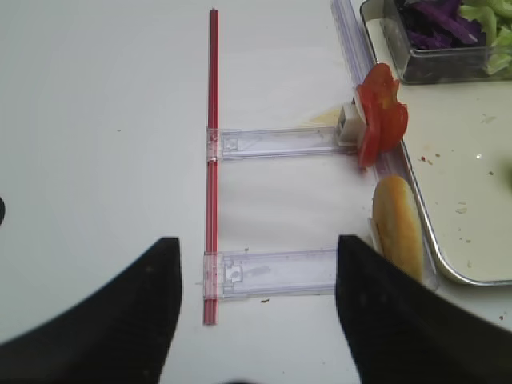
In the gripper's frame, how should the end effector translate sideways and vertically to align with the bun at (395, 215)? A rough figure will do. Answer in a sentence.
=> The in-plane displacement from the gripper axis to the bun at (395, 215) amounts to 0.09 metres to the right and 0.05 metres down.
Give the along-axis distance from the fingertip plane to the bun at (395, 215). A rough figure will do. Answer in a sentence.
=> The remaining forward travel before the fingers are even with the bun at (395, 215) is 0.13 metres.
